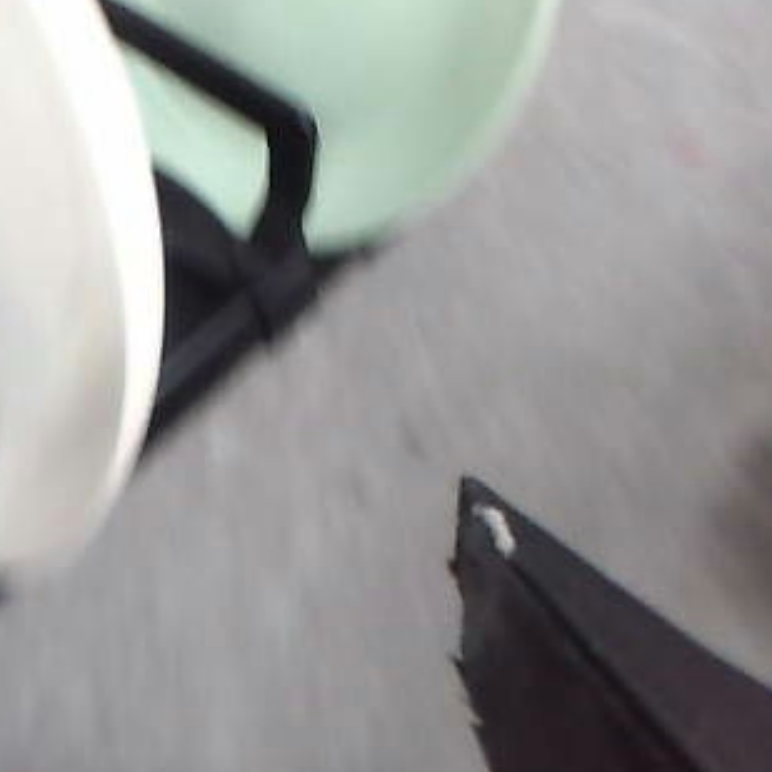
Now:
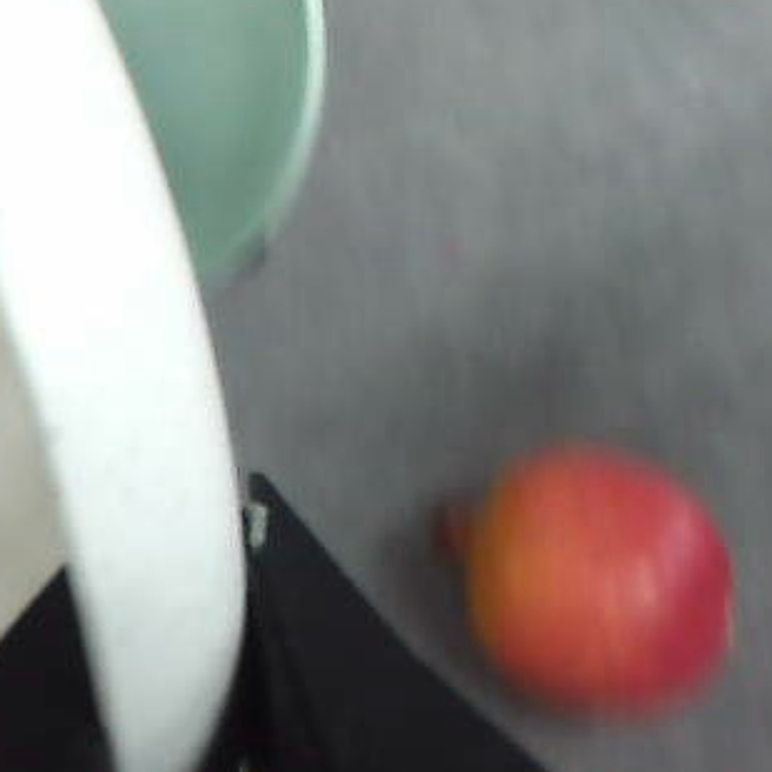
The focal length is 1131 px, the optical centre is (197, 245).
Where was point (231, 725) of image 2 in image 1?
on the gripper
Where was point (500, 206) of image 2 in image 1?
[730, 88]
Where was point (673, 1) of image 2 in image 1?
out of view
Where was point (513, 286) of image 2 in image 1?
out of view
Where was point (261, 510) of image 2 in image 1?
on the gripper
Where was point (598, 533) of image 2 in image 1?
out of view
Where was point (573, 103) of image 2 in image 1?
out of view
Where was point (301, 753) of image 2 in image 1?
on the gripper
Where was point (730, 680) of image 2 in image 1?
out of view
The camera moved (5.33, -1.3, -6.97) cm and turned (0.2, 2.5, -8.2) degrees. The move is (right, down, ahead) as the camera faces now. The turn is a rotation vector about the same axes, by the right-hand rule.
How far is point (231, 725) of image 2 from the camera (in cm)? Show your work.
In image 1: it moves with the camera, so can't triangulate
Depth by eye ≈ 9.4 cm
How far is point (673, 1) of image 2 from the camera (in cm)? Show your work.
In image 1: out of view, so can't triangulate
Depth by eye ≈ 62.5 cm
